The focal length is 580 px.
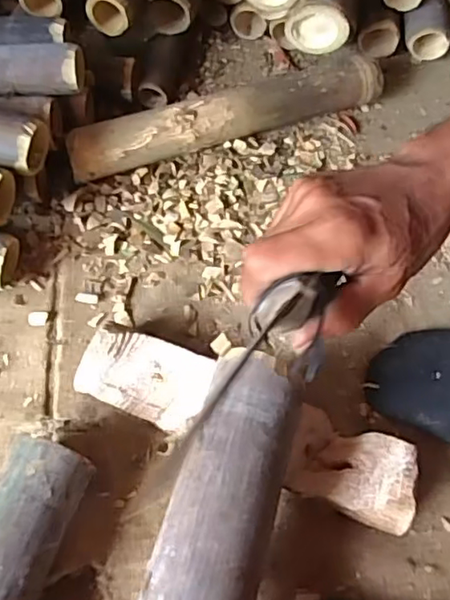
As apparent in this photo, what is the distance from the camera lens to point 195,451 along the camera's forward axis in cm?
45.9

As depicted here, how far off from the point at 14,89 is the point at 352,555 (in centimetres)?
56.6

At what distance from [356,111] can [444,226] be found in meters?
0.449

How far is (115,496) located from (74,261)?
0.243 m

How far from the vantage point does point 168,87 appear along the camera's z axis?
0.739 meters

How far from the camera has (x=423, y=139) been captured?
0.366 m

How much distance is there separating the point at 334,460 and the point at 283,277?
28.0cm

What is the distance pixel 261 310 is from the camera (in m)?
0.332

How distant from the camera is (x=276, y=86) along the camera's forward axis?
0.675 metres

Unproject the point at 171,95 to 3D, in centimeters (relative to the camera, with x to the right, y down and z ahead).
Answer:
(-7.5, -28.3, 74.4)

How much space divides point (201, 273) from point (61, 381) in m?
0.181

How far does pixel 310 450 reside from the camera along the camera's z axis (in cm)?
54.2

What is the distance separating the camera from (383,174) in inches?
13.89

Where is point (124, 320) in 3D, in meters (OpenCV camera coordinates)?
(-0.105, 0.014, 0.605)

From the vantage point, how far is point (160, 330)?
0.606m

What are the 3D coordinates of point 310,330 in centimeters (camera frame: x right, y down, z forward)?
(4.7, 1.3, 33.6)

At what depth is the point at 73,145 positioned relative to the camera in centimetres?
63.1

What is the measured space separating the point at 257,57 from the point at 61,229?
380 millimetres
